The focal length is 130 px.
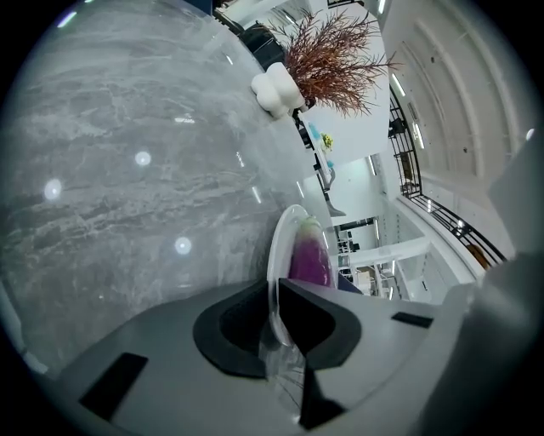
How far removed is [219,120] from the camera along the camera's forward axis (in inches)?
4.42

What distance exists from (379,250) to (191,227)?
3108 mm

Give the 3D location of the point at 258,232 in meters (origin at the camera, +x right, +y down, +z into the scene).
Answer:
(-0.015, 0.015, 0.125)

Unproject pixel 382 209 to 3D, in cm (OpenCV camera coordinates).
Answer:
(457.9, -35.2, 445.2)

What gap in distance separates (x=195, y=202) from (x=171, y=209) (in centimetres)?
1.8

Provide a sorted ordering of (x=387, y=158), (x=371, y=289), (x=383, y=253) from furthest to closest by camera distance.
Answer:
1. (x=387, y=158)
2. (x=383, y=253)
3. (x=371, y=289)

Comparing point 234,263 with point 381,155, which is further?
point 381,155

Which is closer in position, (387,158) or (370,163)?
(387,158)

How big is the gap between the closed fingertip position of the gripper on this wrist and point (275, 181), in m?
0.129

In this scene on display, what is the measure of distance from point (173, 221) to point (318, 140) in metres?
1.468

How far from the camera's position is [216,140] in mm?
104

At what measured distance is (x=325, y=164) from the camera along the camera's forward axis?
110.2 cm

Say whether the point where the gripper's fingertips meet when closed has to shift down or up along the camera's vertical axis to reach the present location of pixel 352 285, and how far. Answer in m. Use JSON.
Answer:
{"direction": "down", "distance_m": 0.264}

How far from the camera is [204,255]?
0.074 metres

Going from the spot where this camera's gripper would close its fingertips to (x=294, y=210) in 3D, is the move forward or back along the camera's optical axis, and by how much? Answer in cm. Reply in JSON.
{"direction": "forward", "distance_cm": 4.9}

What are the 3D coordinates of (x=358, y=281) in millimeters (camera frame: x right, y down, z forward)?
(1512, 1148, 1925)

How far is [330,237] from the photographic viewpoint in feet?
1.476

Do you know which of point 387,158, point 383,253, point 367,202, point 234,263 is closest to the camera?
point 234,263

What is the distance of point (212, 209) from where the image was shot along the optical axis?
0.088 m

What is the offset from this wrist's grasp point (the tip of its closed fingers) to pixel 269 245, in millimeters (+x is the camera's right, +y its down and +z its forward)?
(-12, -23, 27)

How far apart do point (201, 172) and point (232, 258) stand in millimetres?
69

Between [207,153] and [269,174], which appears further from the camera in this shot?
[269,174]

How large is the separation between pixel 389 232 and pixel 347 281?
18.517 feet

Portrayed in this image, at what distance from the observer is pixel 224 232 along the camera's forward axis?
3.62 inches

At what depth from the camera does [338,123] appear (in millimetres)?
2169

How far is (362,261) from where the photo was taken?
7.256 ft

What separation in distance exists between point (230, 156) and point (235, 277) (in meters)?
0.109
